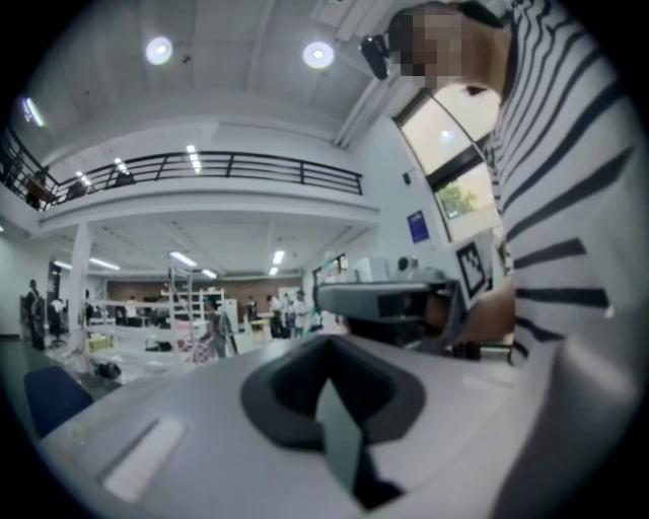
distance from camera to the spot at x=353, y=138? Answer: 3.30 metres, roughly.
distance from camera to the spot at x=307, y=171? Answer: 2.70 metres, roughly.
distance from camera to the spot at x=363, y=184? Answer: 3.20 metres, roughly.
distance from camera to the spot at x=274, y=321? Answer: 4.43 metres, roughly.
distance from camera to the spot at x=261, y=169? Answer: 2.26 metres, roughly.
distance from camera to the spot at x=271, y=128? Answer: 2.78 metres, roughly.
